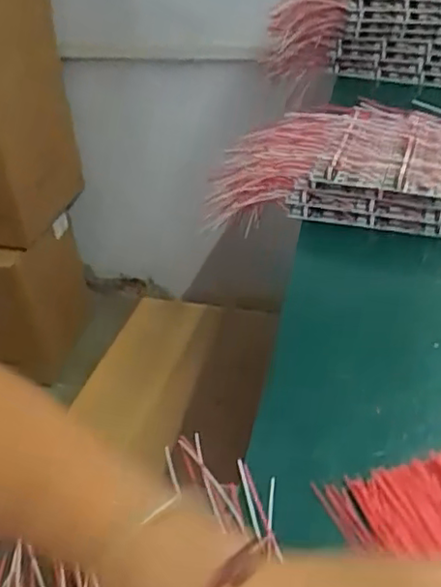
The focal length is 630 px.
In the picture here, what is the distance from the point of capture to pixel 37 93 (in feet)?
4.741

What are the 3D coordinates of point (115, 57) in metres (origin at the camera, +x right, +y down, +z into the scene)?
(-0.217, -0.488, 1.401)

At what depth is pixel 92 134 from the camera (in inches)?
61.29

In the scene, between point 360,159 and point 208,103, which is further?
point 208,103

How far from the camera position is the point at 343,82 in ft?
3.678

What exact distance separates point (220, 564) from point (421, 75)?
99.4 centimetres

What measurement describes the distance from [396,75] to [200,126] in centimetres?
46.3

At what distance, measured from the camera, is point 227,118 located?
4.423 ft

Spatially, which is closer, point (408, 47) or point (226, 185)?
point (226, 185)

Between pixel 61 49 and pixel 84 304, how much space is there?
2.131ft

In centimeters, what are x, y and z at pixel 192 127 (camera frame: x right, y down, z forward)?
(-5.7, -35.3, 141.2)

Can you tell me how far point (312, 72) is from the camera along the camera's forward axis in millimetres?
1142

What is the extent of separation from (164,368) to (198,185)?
26.28 inches

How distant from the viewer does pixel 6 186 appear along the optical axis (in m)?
1.352

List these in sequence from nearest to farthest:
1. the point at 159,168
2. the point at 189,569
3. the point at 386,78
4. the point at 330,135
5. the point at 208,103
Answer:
the point at 189,569, the point at 330,135, the point at 386,78, the point at 208,103, the point at 159,168

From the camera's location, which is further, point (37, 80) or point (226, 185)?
point (37, 80)

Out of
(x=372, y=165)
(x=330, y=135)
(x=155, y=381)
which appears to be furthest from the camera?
(x=155, y=381)

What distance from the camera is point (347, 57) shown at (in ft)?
3.539

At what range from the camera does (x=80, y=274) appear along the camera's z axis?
5.867ft

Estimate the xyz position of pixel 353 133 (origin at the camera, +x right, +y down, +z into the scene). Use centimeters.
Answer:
(15.7, -18.5, 75.8)

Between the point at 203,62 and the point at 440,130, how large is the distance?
69.9cm

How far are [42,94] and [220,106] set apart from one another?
407 mm

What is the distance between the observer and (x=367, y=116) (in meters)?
0.791
